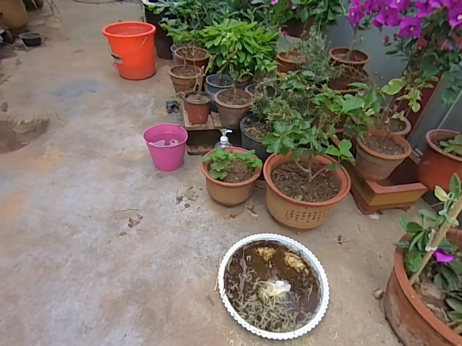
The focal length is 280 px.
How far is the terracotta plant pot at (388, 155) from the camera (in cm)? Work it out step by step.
Endpoints: (356, 151), (411, 151)
True size ≈ 19.0 cm
Size in pixels = 411 - 356 = 55 px
Distance = focal length · true size / size in pixels = 280 · 19.0 / 55 = 96.7 cm
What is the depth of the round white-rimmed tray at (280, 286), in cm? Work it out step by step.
Endpoints: (218, 287), (329, 287)
True size ≈ 33.4 cm
Size in pixels = 329 - 218 = 111 px
Distance = focal length · true size / size in pixels = 280 · 33.4 / 111 = 84.3 cm
